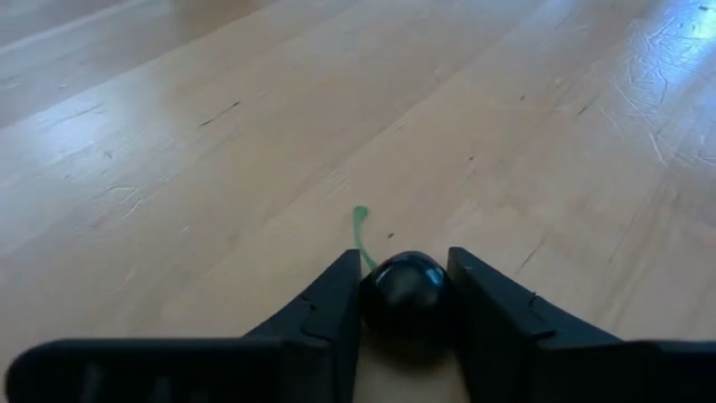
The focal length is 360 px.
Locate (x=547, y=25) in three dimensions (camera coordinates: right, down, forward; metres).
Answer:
(0.102, -0.099, 0.197)

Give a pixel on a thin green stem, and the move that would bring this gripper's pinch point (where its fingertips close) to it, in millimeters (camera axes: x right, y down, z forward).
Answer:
(360, 213), offset (-10, -16, 14)

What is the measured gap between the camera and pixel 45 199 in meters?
0.133

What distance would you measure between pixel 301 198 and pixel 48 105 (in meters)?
0.141

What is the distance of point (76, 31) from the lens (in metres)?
0.216

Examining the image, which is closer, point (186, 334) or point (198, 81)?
point (186, 334)

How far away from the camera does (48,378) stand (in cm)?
3.6

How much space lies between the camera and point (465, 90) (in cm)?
16.4

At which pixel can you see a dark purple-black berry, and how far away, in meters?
(404, 293), 0.089 meters

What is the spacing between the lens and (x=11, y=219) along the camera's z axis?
12.8cm

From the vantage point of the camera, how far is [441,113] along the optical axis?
15.4 centimetres

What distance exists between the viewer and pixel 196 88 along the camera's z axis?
17.3cm

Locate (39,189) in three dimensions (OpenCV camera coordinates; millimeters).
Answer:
(-122, -6, 136)

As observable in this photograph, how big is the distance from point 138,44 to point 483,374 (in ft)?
0.775

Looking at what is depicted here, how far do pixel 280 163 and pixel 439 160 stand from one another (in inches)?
2.39

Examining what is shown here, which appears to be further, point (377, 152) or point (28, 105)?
point (28, 105)

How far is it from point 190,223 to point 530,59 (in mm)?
170

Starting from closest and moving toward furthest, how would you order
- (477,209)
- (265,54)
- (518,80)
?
(477,209)
(518,80)
(265,54)

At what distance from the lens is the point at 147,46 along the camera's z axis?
0.202 m
